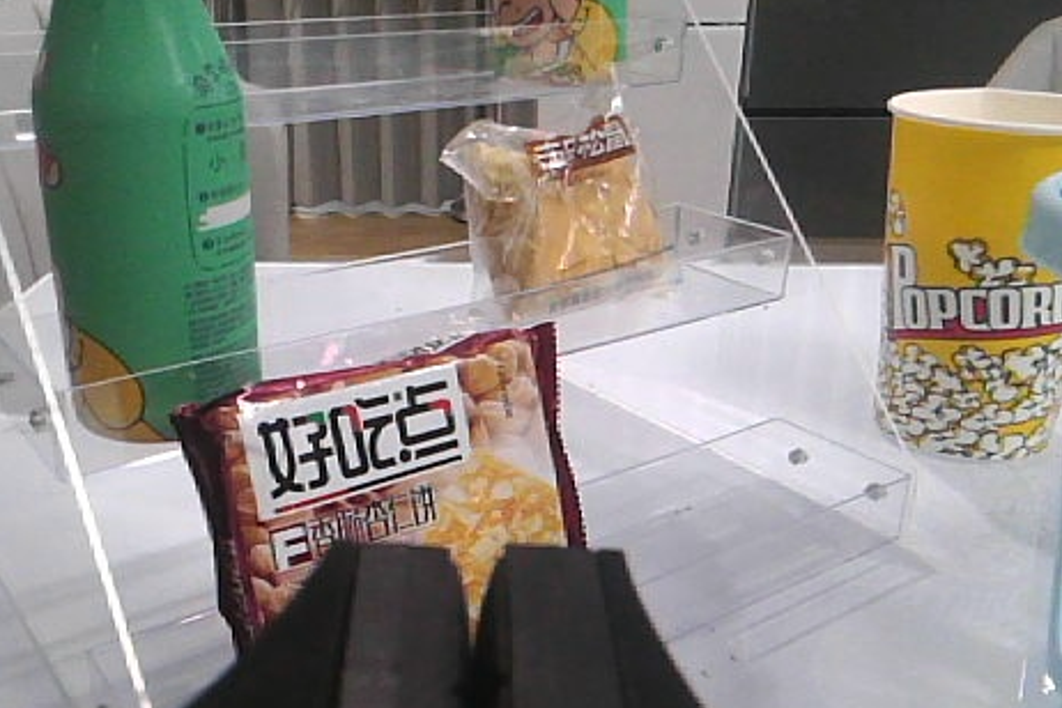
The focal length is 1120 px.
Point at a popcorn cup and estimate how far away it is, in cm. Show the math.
Pixel: (978, 318)
Opposite edges: (994, 458), (1023, 93)
Size in the image = √((1023 - 994)² + (458 - 93)²) = 366 px
Actual size ≈ 19.3 cm
Depth = focal length × actual size / size in the image = 1120 × 19.3 / 366 = 59.1 cm
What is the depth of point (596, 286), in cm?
48.2
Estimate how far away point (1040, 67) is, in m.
1.650
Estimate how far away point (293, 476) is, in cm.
35.2
